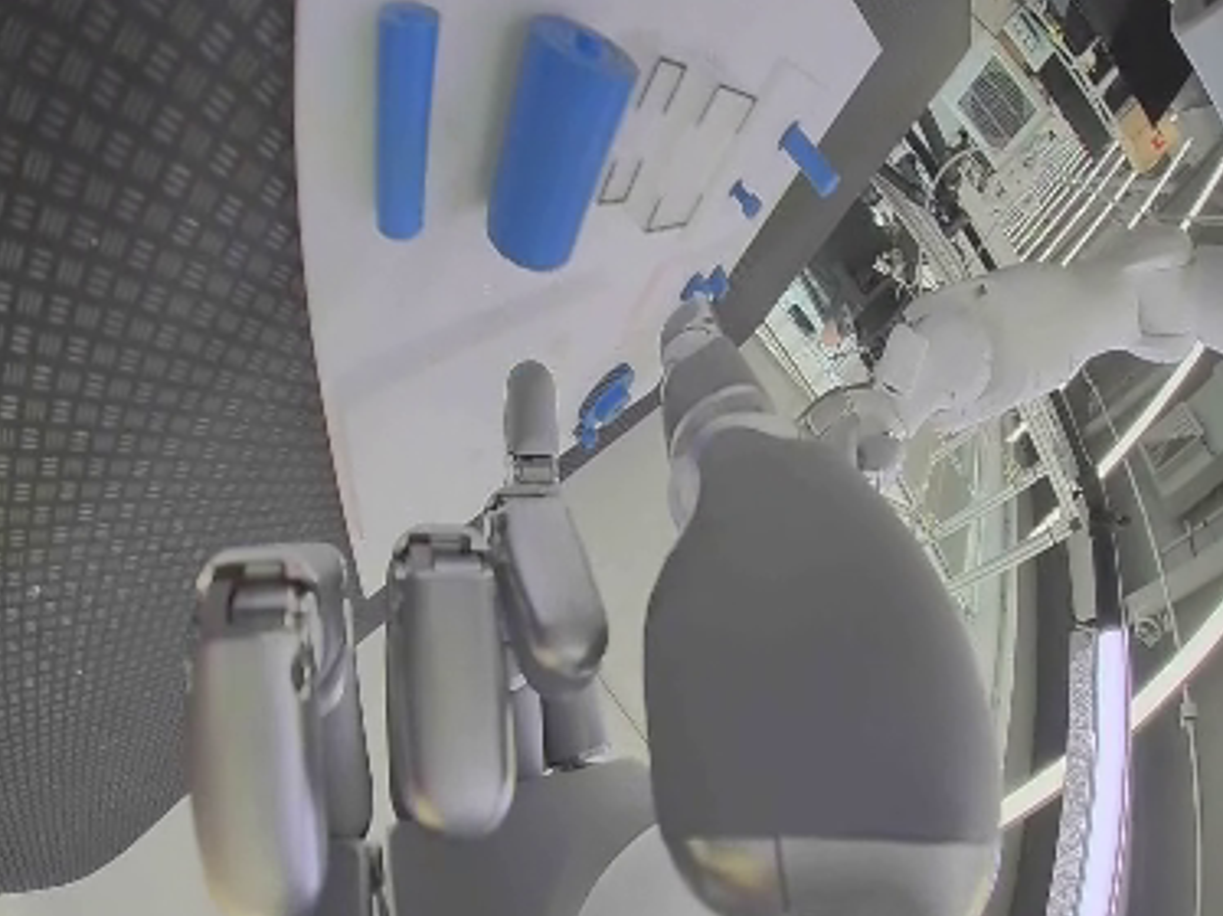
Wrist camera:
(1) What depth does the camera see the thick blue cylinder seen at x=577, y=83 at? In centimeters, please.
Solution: 9.4 cm
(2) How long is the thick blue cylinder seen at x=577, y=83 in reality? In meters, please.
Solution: 0.063 m
